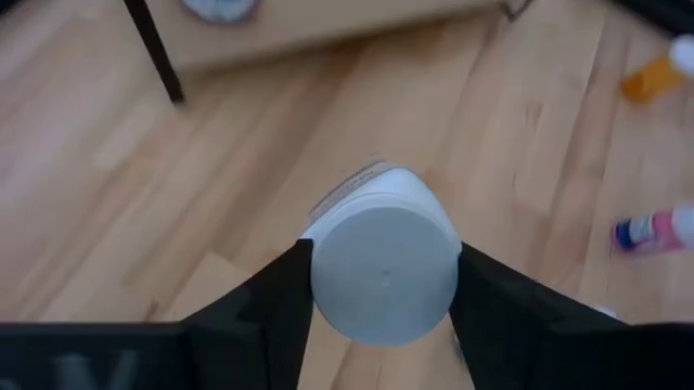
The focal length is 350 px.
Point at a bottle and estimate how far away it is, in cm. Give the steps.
Location: (658, 232)
Edge pixels: (652, 213), (658, 252)
Apparent span = √((658 − 652)² + (252 − 213)²) = 39 px
Real span ≈ 3.7 cm
Depth = focal length × real span / apparent span = 350 × 3.7 / 39 = 33.2 cm
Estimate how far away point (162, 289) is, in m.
0.260
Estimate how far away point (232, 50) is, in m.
0.281
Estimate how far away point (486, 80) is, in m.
0.390
